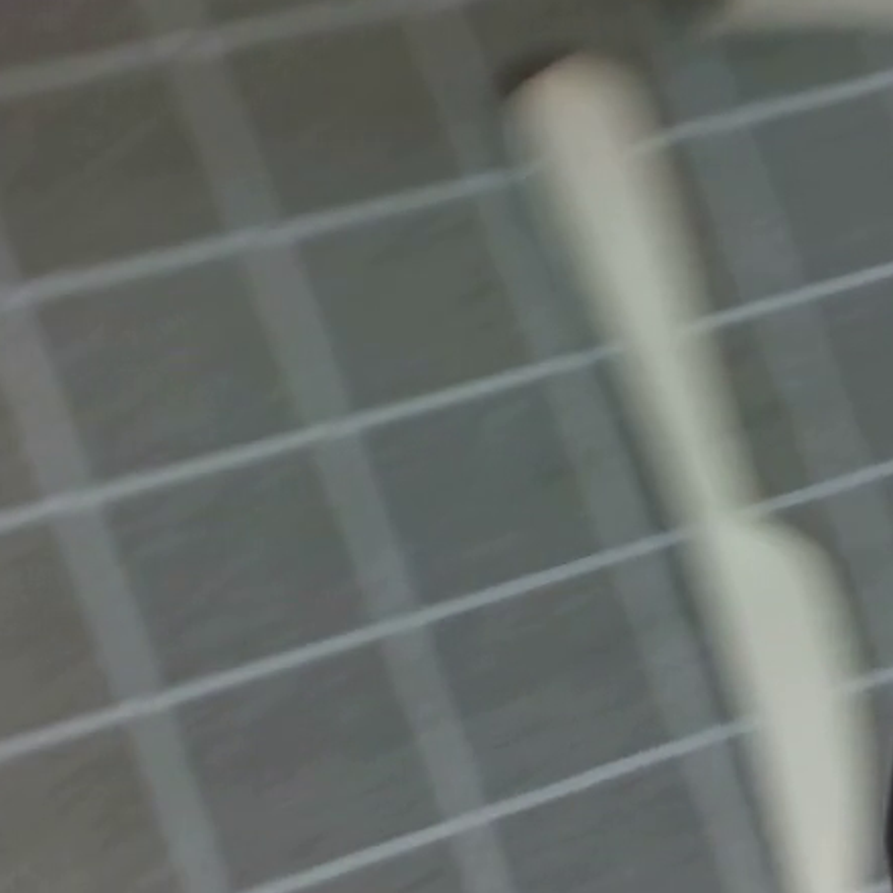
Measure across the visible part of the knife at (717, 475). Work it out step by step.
True size ≈ 18.2 cm
Endpoints: (570, 59), (863, 888)
Size in the image = sqrt((863 - 570)^2 + (888 - 59)^2) = 879 px
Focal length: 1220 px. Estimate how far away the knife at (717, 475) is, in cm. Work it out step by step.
Depth = focal length * true size / size in the image = 1220 * 18.2 / 879 = 25.3 cm
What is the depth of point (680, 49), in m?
0.268
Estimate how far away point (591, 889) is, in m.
0.240
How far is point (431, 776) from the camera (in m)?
0.237
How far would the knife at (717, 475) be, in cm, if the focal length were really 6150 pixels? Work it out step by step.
Depth = focal length * true size / size in the image = 6150 * 18.2 / 879 = 127.3 cm
